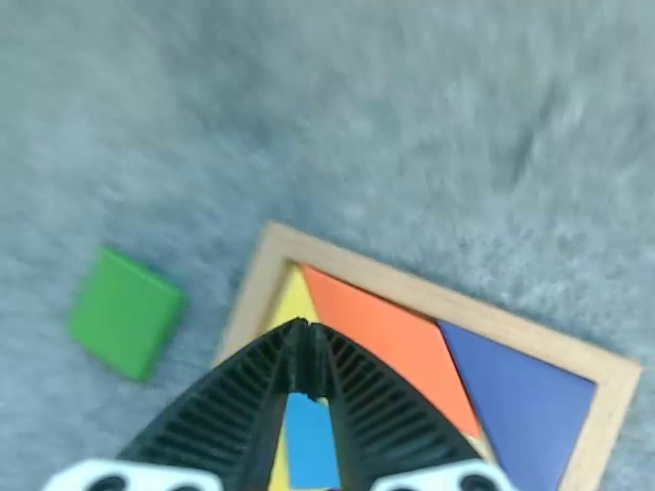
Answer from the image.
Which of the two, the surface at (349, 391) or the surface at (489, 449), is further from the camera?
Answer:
the surface at (489, 449)
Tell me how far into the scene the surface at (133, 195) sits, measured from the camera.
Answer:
about 18.0 cm
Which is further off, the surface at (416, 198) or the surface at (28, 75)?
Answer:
the surface at (28, 75)
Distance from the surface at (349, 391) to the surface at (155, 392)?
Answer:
about 10.3 cm
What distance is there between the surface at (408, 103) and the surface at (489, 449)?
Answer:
about 11.5 cm
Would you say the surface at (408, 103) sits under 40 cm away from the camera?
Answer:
yes
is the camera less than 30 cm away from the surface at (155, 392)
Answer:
yes
